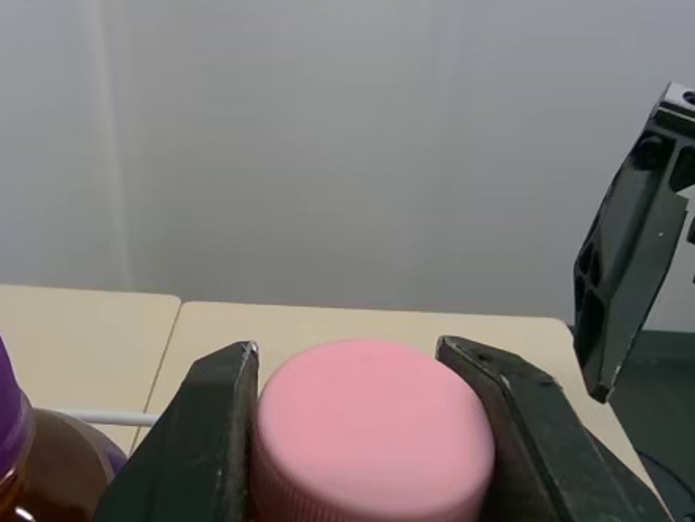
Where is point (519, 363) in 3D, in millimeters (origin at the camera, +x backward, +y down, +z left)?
(-85, 14, -23)

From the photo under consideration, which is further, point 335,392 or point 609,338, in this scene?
point 609,338

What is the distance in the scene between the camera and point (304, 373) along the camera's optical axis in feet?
0.277

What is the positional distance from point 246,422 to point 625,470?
0.145 ft

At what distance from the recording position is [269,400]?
0.263 feet

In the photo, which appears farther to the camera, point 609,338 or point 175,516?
point 609,338

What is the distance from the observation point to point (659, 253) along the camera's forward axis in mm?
145

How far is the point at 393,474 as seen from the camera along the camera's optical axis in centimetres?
7.0

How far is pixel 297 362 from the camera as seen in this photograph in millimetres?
87

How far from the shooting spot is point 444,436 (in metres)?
0.076

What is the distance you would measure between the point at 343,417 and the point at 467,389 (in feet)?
0.060

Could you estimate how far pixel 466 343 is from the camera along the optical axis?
0.095m

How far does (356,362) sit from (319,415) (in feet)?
0.040

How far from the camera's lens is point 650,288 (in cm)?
14.7

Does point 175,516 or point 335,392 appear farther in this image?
point 335,392

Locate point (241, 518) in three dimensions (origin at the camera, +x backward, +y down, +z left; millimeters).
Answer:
(-68, 29, 12)

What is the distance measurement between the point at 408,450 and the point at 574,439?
1.8 cm

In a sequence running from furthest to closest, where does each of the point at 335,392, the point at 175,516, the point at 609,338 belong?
1. the point at 609,338
2. the point at 335,392
3. the point at 175,516

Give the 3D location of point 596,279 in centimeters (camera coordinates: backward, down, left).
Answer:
(-15.5, 0.5, -6.0)

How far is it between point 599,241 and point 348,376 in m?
0.096

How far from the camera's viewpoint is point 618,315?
0.491ft

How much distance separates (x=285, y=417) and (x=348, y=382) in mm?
11

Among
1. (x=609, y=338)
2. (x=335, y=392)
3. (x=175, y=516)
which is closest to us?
(x=175, y=516)
